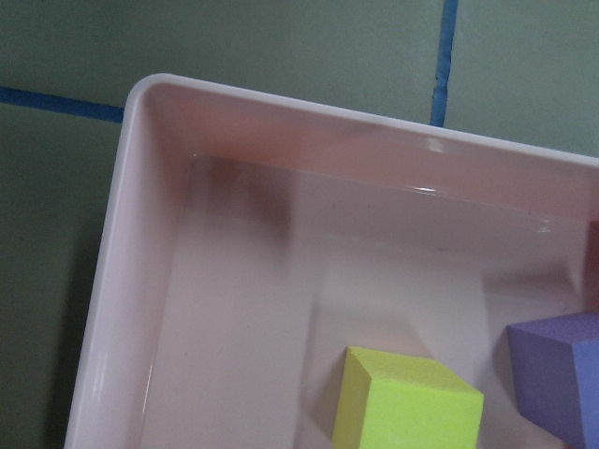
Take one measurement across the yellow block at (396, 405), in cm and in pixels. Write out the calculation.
Actual size ~ 8.2 cm
Endpoints: (340, 396), (480, 420)
Size in pixels = sqrt((480 - 340)**2 + (420 - 396)**2) = 142 px
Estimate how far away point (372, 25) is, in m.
0.298
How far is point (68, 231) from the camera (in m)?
0.272
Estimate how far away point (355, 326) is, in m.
0.285
